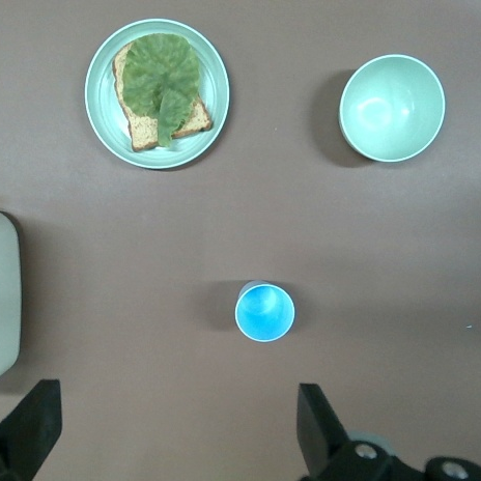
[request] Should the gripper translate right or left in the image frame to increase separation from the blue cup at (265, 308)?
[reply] left
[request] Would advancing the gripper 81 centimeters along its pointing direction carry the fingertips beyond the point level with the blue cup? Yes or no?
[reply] yes
